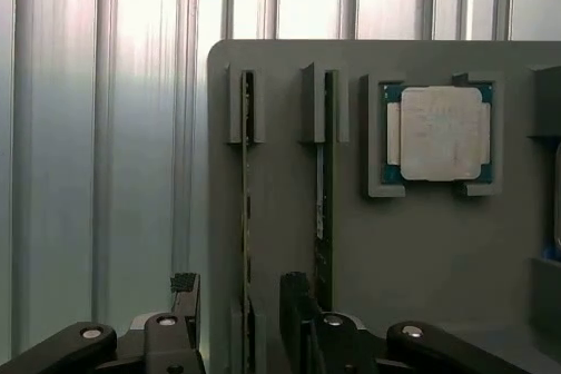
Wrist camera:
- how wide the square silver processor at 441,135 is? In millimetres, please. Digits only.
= 39
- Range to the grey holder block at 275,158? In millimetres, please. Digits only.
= 210
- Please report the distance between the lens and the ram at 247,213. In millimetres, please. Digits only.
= 196
